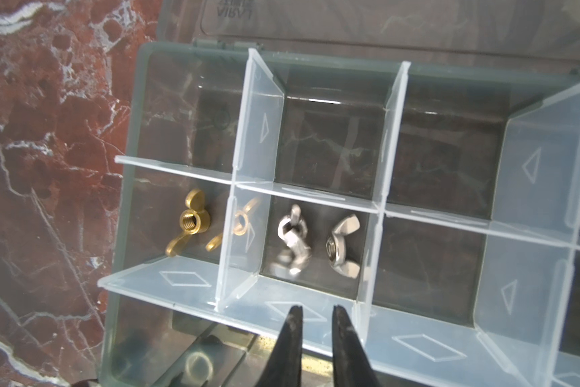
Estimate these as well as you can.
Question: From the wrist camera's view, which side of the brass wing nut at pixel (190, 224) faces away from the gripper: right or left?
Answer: Left

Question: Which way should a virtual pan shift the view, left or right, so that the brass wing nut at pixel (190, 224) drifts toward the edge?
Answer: Right

